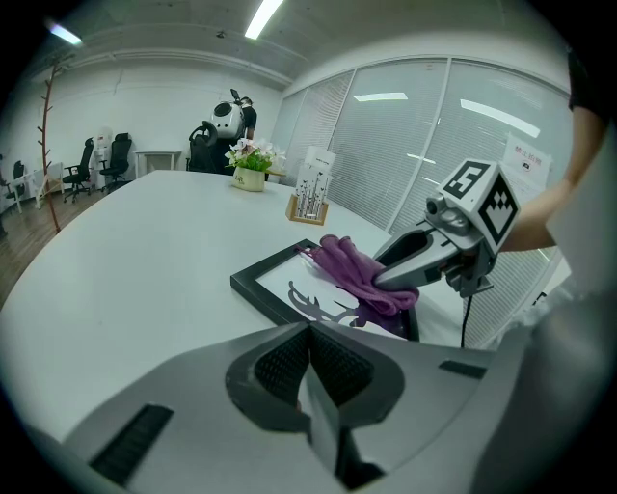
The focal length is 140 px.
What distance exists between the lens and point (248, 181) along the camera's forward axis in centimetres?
48.6

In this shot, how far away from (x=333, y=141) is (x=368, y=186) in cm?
79.8

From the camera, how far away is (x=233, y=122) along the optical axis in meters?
1.052

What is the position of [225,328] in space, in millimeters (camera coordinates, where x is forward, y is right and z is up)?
(98, -66, -64)

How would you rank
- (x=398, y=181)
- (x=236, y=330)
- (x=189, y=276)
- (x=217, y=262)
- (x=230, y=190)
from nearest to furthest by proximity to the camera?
(x=236, y=330), (x=189, y=276), (x=217, y=262), (x=230, y=190), (x=398, y=181)

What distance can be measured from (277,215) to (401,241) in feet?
0.936

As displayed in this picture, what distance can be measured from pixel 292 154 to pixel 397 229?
2.029m

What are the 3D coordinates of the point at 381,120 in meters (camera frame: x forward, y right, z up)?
(0.995, 0.670, 1.177)

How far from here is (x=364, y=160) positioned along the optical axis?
1189 mm

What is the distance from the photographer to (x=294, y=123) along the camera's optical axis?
2089mm

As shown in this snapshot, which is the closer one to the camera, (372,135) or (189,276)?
(189,276)

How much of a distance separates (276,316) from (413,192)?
1216 millimetres

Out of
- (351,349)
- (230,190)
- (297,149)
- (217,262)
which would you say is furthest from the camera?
(297,149)

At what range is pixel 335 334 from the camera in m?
0.083

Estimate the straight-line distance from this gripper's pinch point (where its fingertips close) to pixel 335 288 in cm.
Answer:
6.9

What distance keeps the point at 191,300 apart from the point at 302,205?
31.6cm

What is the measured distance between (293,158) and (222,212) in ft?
7.570

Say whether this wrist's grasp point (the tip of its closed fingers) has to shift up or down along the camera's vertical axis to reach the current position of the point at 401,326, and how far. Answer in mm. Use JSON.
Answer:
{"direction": "down", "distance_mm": 42}

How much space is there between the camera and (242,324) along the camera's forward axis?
10.7 cm

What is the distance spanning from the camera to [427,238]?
0.486ft

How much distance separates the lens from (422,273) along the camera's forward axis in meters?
0.133

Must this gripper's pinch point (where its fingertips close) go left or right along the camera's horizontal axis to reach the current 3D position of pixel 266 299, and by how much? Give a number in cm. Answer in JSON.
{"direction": "left", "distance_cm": 4.5}

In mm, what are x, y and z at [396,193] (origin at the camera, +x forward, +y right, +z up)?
(999, 692, 429)

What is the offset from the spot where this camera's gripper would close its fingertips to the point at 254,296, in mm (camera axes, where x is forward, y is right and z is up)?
(13, -57, 10)

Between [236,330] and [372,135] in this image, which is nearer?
[236,330]

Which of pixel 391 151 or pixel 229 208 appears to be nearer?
pixel 229 208

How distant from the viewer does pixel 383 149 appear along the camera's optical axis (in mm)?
1037
